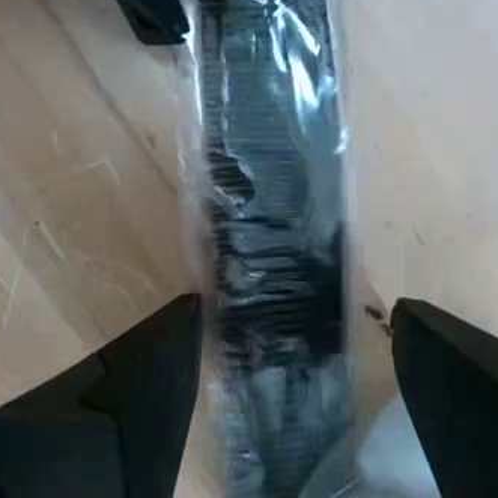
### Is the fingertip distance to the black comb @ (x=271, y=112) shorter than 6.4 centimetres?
Yep

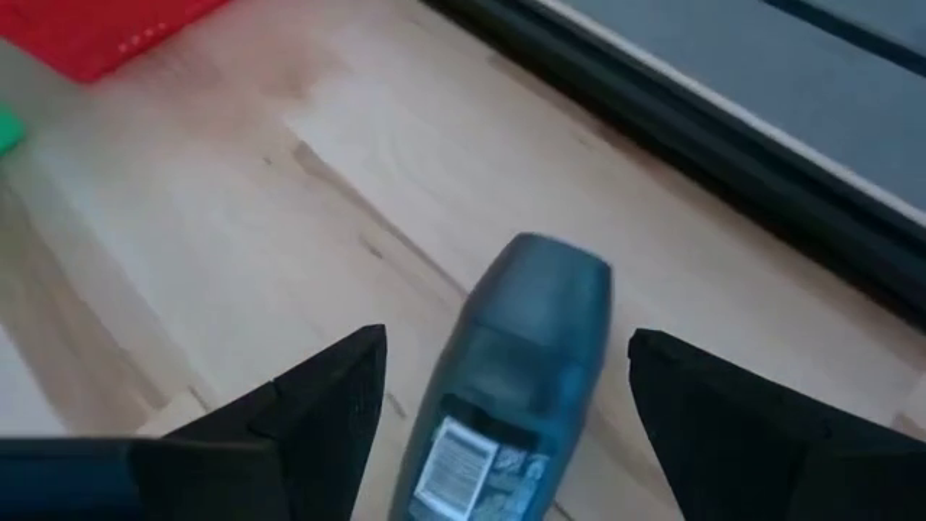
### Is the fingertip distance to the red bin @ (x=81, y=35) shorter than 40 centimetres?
Yep

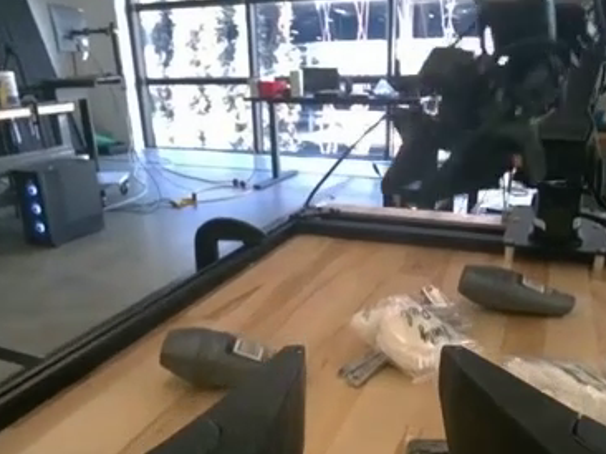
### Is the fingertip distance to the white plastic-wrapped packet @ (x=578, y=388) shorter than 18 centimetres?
Nope

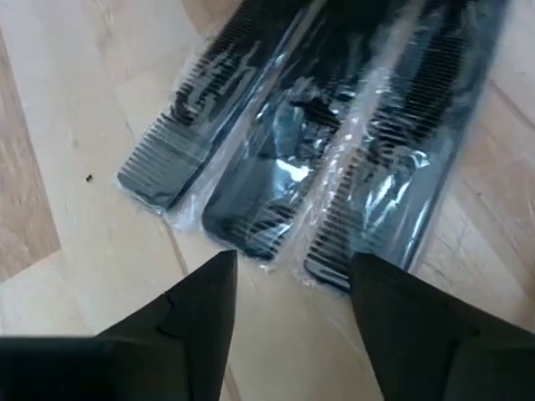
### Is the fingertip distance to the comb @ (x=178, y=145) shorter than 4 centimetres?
Nope

